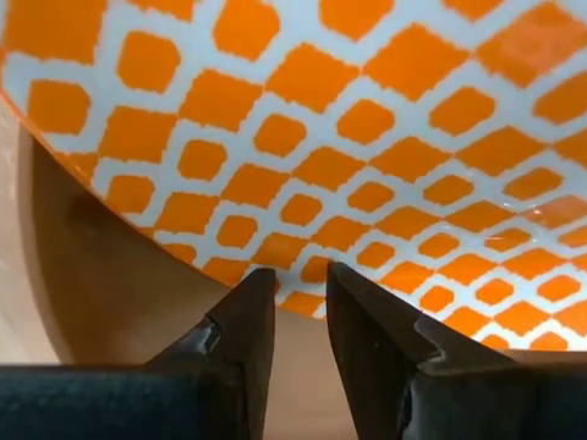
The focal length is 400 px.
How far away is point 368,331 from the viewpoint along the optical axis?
78 mm

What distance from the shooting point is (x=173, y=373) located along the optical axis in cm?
3.4

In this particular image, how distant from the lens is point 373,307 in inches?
3.14

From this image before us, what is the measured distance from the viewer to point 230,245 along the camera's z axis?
0.10 m

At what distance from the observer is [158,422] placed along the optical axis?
0.115 ft

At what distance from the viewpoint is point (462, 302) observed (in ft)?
0.40

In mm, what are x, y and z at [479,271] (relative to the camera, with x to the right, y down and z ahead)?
(51, 14, 115)

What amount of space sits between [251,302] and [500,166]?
63 millimetres

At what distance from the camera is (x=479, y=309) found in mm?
123

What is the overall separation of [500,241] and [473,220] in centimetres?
1.2

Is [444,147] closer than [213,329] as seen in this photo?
No

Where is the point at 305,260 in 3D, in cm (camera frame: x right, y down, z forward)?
(0.3, 1.1, 11.0)

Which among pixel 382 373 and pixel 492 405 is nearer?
pixel 492 405

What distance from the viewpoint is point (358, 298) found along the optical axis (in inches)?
3.31

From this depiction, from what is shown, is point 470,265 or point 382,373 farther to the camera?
point 470,265

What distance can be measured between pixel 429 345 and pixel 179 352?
40 millimetres

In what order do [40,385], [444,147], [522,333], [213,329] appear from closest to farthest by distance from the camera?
[40,385] → [213,329] → [444,147] → [522,333]

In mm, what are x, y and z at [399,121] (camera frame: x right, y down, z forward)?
(21, -20, 84)

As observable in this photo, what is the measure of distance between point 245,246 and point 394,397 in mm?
50

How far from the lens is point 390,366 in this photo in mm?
69

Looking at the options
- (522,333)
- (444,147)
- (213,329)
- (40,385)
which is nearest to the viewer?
(40,385)

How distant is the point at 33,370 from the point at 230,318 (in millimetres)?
41

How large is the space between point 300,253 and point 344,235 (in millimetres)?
13
